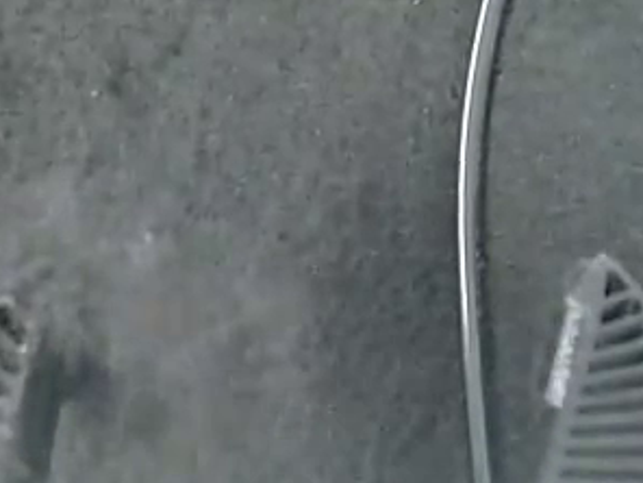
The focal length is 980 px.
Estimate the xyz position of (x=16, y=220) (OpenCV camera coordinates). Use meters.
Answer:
(-0.055, -0.003, 0.173)

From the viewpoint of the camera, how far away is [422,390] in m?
0.17

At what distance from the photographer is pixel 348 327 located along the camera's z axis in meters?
0.17

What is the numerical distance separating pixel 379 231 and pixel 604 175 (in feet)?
0.13

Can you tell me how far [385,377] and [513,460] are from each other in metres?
0.02

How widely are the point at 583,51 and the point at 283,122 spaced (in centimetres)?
5.4

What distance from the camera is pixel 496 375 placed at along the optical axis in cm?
17.2

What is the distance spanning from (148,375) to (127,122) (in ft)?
0.15

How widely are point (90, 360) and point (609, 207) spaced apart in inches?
3.64

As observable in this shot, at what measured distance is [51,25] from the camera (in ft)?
0.58

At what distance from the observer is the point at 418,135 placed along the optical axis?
17.7 centimetres

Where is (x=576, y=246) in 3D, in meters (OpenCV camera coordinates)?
(0.043, 0.001, 0.176)

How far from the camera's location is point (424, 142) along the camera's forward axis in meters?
0.18

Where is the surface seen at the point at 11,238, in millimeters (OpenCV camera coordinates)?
(-55, 0, 172)

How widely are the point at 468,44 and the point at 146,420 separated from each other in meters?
0.09

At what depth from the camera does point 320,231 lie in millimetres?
174

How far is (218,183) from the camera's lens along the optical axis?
0.574 feet

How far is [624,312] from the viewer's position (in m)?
0.12
